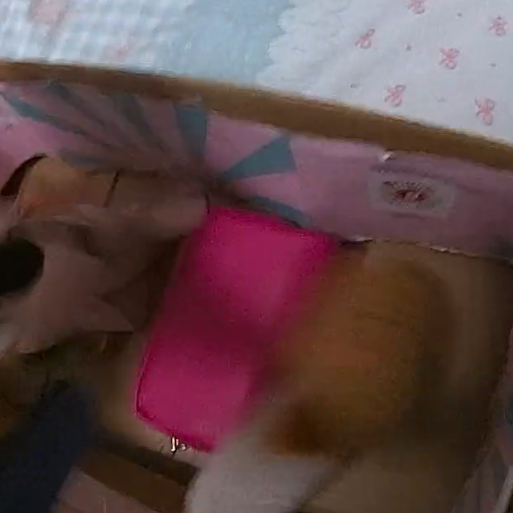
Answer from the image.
length (the pink soft block at x=244, y=270):
100 mm.
